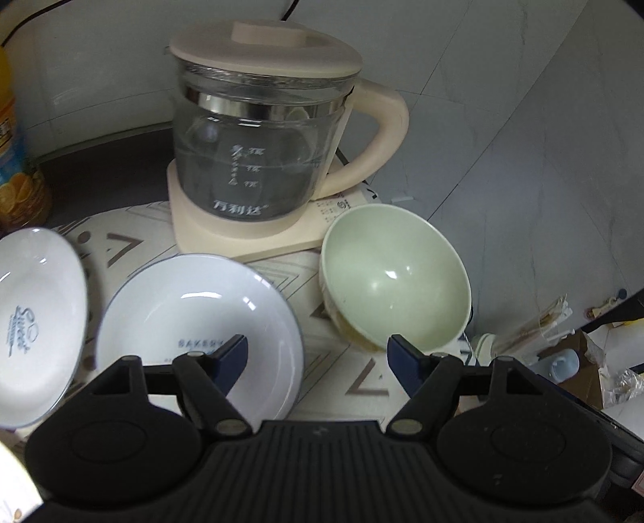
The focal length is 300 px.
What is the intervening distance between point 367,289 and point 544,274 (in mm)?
661

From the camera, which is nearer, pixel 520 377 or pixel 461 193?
pixel 520 377

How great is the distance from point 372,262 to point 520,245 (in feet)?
2.127

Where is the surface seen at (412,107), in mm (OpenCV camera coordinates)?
(172, -293, 475)

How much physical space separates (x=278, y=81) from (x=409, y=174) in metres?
0.597

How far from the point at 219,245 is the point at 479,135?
0.716 meters

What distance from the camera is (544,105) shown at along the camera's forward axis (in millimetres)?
508

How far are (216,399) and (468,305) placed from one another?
0.241 meters

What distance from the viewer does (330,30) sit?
28.7 centimetres

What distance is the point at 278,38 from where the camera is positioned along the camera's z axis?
166mm

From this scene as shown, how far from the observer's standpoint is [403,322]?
0.293 metres

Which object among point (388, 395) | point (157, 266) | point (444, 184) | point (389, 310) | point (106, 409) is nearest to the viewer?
point (106, 409)

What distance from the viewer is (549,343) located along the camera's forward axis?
1.601 feet

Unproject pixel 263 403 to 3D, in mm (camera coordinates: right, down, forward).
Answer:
(-46, 113, 226)

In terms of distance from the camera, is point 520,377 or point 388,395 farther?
point 388,395

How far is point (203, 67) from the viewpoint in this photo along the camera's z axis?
0.142 metres

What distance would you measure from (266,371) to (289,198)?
0.147 metres

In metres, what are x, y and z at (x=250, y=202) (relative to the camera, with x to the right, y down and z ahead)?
(-0.054, -0.051, 0.231)

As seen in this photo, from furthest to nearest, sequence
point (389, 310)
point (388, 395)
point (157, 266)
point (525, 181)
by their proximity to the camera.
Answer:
point (525, 181) → point (389, 310) → point (388, 395) → point (157, 266)

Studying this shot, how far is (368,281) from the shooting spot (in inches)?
12.27

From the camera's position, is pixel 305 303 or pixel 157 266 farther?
pixel 305 303

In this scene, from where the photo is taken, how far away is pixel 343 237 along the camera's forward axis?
274 millimetres

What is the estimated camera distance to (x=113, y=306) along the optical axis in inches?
7.90
